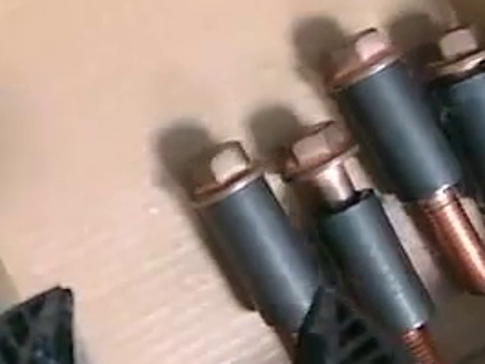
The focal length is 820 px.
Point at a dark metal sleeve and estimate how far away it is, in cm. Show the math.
Pixel: (396, 130)
Endpoints: (369, 75), (430, 196)
Span in pixels = sqrt((430 - 369)^2 + (196 - 75)^2) = 136 px
Real span: about 3.4 cm
Depth = focal length * real span / span in pixels = 820 * 3.4 / 136 = 20.5 cm
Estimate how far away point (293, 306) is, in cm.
19.6
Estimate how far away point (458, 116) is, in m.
0.214
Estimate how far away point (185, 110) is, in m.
0.213
